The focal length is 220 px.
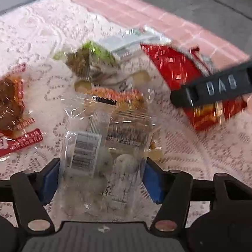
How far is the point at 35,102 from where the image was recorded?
0.231 meters

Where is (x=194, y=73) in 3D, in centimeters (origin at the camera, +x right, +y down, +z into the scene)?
(6.9, -5.2, 20.4)

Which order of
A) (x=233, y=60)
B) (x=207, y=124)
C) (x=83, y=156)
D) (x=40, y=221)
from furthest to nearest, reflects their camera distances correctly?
(x=233, y=60) → (x=207, y=124) → (x=83, y=156) → (x=40, y=221)

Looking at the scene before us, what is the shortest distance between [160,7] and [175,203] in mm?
1547

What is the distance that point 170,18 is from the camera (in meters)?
0.383

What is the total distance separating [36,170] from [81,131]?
0.092 meters

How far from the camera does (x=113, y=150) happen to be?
4.99 inches

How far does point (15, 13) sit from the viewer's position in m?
0.371

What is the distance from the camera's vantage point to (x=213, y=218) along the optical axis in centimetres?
6.2

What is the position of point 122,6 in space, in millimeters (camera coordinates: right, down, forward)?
(-2, -247, 400)

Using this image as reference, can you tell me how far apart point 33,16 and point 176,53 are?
0.314 metres

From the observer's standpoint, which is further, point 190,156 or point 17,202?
point 190,156

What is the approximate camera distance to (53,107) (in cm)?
23.0

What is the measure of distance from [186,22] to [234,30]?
1.209m

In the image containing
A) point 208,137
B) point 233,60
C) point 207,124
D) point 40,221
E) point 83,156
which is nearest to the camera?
point 40,221

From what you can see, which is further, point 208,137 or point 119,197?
point 208,137

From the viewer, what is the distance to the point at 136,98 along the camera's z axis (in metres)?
0.223

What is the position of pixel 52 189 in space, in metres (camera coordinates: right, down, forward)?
(-0.039, 0.035, 0.110)

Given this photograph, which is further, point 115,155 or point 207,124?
point 207,124

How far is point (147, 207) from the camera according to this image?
0.586ft

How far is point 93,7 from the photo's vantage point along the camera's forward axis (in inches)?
15.36

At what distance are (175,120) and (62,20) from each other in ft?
0.915

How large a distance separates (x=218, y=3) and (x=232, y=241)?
6.748 ft
